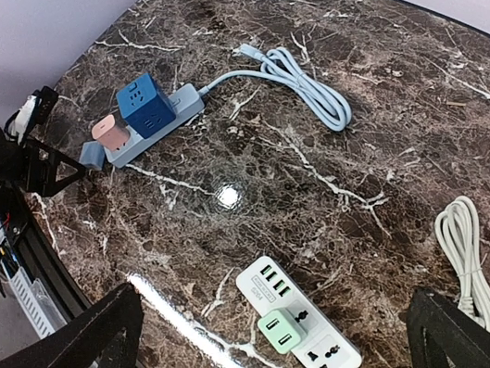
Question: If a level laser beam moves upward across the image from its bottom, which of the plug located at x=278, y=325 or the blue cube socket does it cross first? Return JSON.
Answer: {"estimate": "the plug"}

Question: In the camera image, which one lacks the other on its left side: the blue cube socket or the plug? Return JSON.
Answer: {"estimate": "the blue cube socket"}

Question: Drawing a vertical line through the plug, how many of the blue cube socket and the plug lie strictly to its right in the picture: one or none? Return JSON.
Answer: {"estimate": "none"}

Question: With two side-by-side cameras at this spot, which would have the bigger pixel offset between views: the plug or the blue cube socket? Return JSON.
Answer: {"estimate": "the plug"}

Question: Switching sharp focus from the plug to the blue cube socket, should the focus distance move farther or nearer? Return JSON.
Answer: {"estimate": "farther"}

